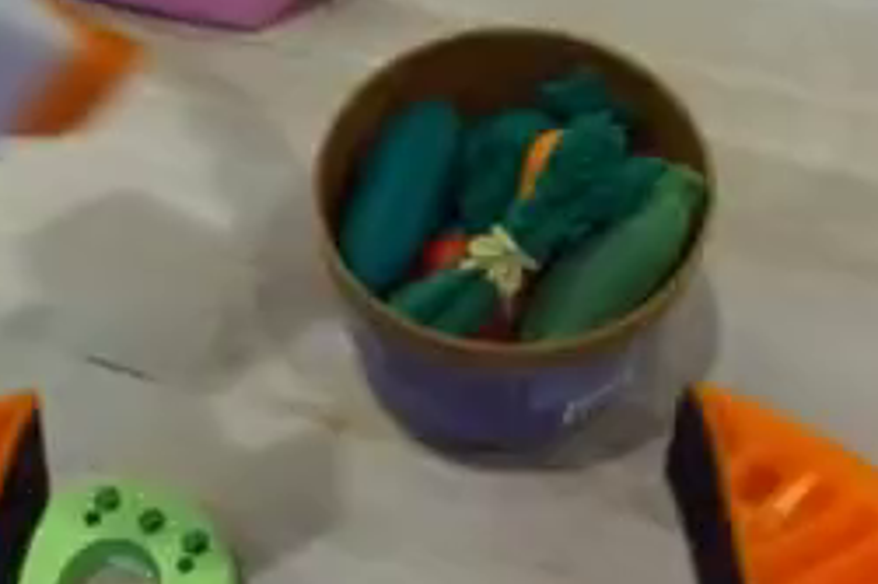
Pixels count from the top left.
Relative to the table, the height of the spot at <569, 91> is nine centimetres.
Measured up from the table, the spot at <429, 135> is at eight centimetres.
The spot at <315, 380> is zero centimetres above the table.
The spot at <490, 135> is eight centimetres above the table.
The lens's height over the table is forty-five centimetres.
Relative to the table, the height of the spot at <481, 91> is eight centimetres.
